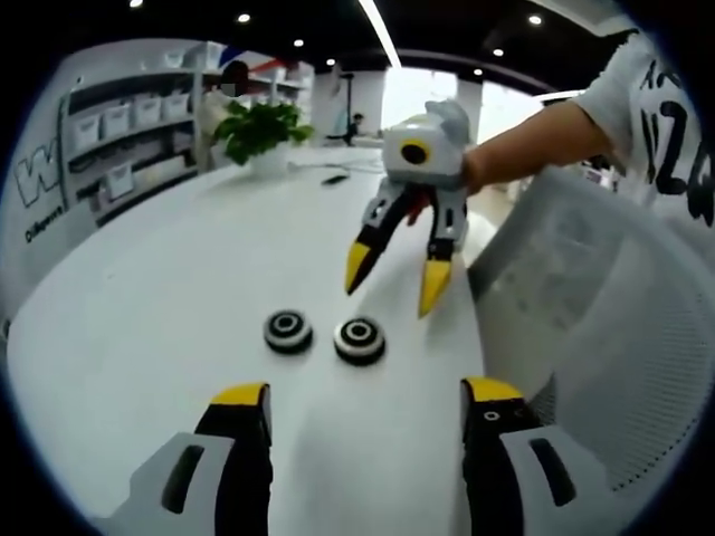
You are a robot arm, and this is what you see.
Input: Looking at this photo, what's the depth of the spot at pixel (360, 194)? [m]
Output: The image puts the spot at pixel (360, 194) at a depth of 0.566 m.
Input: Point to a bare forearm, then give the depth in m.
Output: (526, 141), 0.211 m
